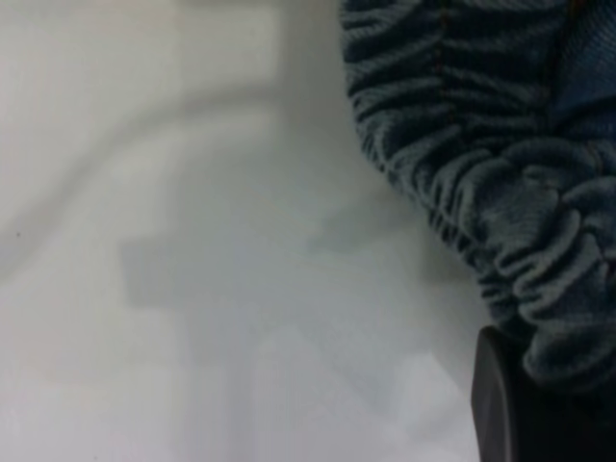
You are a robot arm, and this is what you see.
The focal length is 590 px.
Taking depth into account, pixel (539, 434) and pixel (9, 407) are 135 millimeters apart.
Comparing pixel (539, 434) with pixel (9, 407), the object at greater depth is pixel (9, 407).
Seen from the camera, pixel (4, 252) lies at a depth of 148 millimeters.
The camera is separated from pixel (535, 437) by 88 millimeters.
The Euclidean distance from pixel (535, 437) to pixel (4, 252) measures 128 millimeters.
Pixel (532, 416) is at a depth of 94 millimeters.
